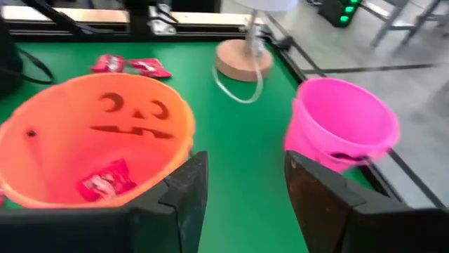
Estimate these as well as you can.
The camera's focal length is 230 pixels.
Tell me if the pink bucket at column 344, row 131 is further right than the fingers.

yes

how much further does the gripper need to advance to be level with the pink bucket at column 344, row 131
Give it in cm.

The pink bucket at column 344, row 131 is 28.6 cm ahead.

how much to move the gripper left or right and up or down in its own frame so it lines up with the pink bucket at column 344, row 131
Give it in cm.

Aligning the claw with the pink bucket at column 344, row 131 in the gripper frame takes 20.7 cm to the right and 9.8 cm down.

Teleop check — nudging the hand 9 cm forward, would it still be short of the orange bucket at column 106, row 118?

yes

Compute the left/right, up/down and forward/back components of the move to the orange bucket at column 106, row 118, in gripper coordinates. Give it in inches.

The gripper should go 6.9 in to the left, 1.8 in down and 8.1 in forward.

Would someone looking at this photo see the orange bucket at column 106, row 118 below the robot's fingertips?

No.

